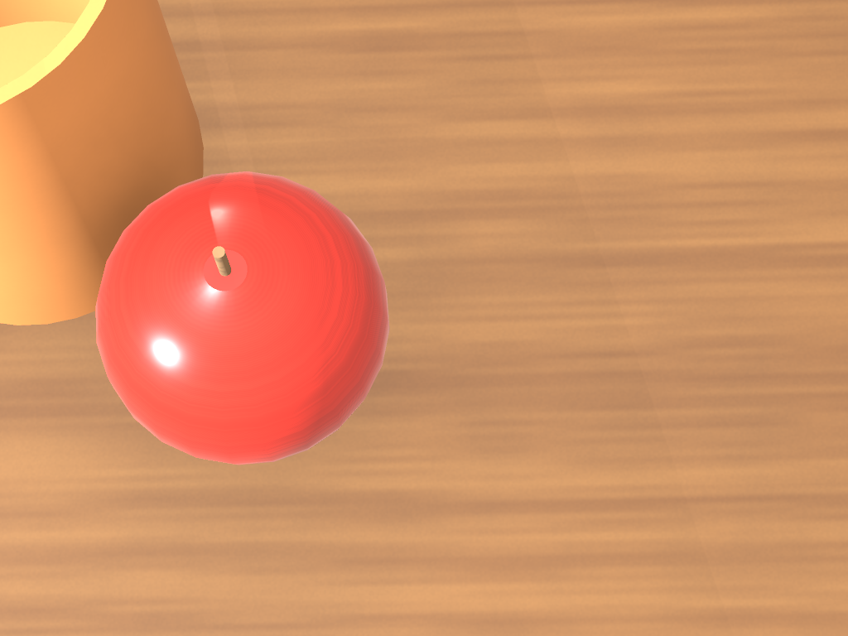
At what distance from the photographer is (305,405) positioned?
497 millimetres

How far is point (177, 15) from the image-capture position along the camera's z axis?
0.575 m

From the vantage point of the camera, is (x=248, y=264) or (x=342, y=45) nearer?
(x=248, y=264)

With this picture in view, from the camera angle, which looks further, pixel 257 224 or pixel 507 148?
pixel 507 148

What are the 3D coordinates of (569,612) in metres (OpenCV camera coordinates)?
(0.031, 0.063, 0.521)

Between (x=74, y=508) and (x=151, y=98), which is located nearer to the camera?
(x=151, y=98)

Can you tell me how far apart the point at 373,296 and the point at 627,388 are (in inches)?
2.66

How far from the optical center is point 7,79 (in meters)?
0.566

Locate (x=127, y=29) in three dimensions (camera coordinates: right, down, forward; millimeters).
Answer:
(-57, -56, 471)

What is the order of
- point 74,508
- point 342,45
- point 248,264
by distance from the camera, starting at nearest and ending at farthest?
point 248,264
point 74,508
point 342,45

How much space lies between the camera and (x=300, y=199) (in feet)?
1.655

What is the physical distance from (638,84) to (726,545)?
0.363ft

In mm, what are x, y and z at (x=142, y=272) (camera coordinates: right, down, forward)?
(-57, -9, 496)

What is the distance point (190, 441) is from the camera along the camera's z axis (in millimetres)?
502

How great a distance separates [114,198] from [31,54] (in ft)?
0.245

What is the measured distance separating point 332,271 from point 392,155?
0.070m

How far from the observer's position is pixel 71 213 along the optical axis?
501 millimetres

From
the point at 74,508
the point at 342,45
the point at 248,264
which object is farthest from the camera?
the point at 342,45

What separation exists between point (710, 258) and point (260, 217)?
110 mm

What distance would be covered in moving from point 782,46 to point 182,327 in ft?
0.538

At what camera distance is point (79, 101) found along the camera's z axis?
46.6 centimetres

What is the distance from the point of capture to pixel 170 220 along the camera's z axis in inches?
19.66

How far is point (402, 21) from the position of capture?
57.1 cm
